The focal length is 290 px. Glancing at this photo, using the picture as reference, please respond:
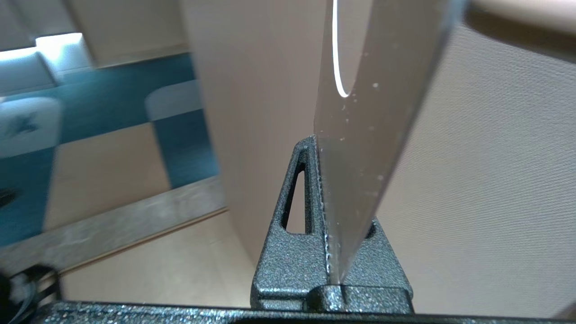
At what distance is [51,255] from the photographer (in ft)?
3.750

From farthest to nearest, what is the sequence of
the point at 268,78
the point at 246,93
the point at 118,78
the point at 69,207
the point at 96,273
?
the point at 118,78 > the point at 69,207 > the point at 96,273 > the point at 246,93 > the point at 268,78

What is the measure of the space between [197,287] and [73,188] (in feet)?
2.972

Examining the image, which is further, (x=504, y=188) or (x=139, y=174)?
(x=139, y=174)

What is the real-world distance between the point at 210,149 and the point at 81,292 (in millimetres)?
880

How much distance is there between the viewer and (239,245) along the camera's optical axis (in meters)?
1.183

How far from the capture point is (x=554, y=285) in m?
0.164

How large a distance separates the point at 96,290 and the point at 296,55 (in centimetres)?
117.1

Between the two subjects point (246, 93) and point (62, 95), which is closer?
point (246, 93)

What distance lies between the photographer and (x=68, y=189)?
4.745ft

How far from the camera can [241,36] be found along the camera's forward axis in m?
0.440

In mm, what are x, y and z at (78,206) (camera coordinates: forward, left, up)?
(1355, 983, -201)

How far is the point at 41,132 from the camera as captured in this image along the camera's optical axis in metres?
1.831

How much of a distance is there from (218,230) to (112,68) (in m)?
2.167

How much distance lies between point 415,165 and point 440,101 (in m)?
0.056

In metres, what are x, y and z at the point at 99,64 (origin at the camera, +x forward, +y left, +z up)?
(2.540, 1.659, 0.876)

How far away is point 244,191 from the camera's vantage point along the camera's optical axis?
31.28 inches

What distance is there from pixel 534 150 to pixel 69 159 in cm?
200.3

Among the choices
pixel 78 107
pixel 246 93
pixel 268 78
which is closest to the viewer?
pixel 268 78

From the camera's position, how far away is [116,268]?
3.655 feet

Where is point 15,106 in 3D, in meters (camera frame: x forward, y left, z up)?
(2.096, 1.971, 0.416)

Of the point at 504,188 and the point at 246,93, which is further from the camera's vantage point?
the point at 246,93

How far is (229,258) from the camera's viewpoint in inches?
44.77
